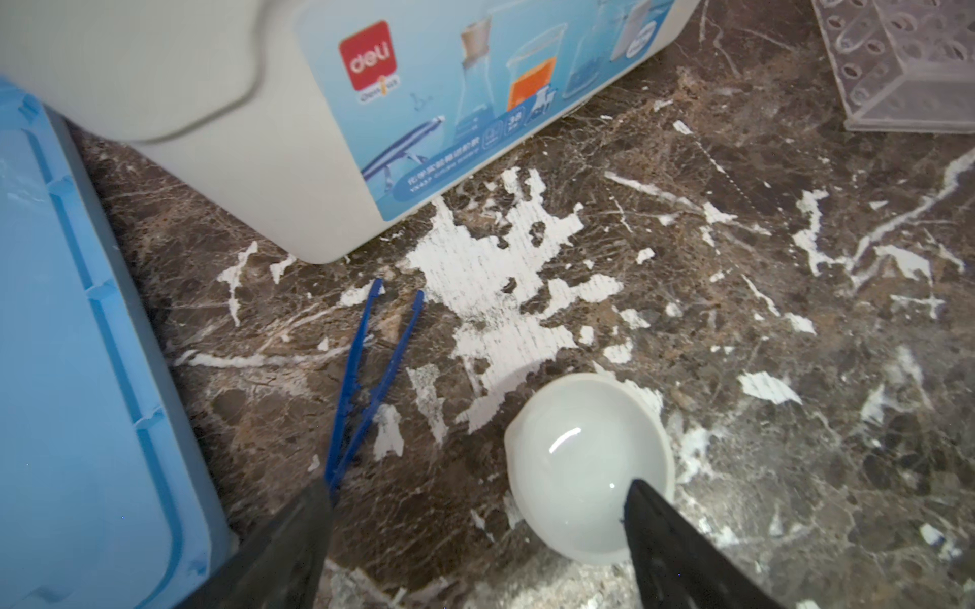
(1) Rotate the picture 90 degrees clockwise: which edge, bottom or top, is the flat blue lid at pixel (79,369) now closer to?
Solution: top
(2) When the gripper slides sideways to push the flat blue lid at pixel (79,369), which side of the gripper leads, right or left, from the camera's view?
Solution: left
